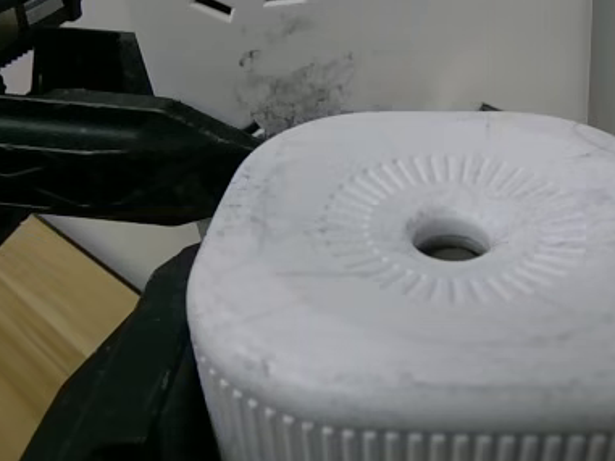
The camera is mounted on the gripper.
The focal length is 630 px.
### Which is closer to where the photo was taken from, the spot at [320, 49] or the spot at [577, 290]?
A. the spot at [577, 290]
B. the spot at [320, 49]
A.

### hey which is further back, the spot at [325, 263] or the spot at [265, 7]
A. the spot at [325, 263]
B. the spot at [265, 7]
B.

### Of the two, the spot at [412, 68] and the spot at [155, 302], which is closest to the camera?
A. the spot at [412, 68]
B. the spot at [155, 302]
B.

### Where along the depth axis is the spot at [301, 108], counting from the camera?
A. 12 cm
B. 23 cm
A.

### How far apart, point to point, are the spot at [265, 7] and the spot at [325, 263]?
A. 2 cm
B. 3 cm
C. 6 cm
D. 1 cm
C.

